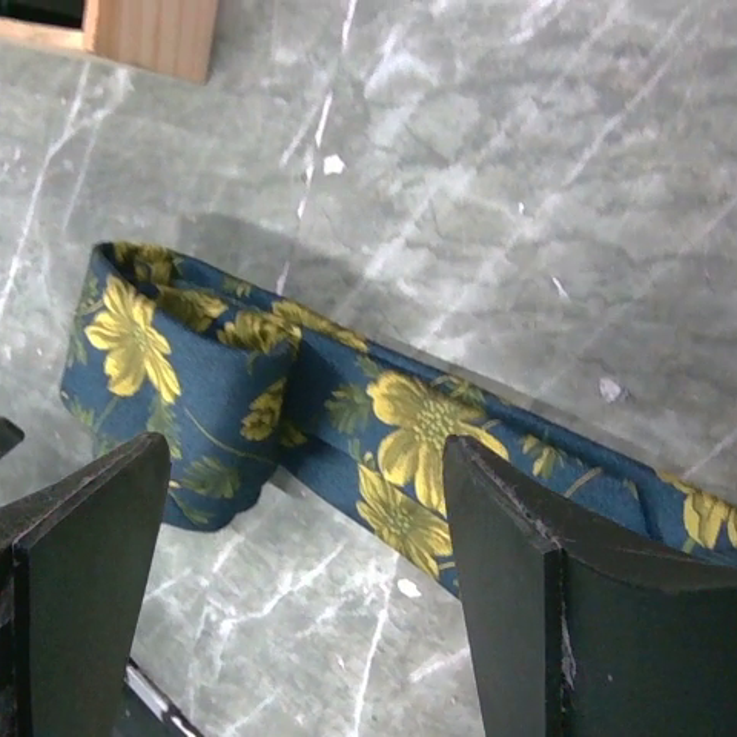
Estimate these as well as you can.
The left/right displacement of the wooden tray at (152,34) relative to the tool tip is six centimetres left.
The gripper's remaining advance to be level with the wooden tray is fifteen centimetres.
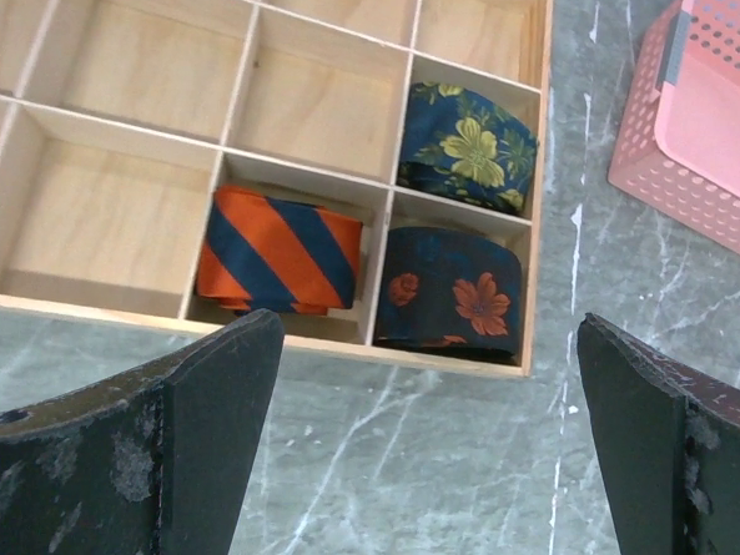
The left/right displacement of the wooden tray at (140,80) relative to the tool tip is twenty-one centimetres left.
The gripper's remaining advance to be level with the wooden tray is twenty-four centimetres.
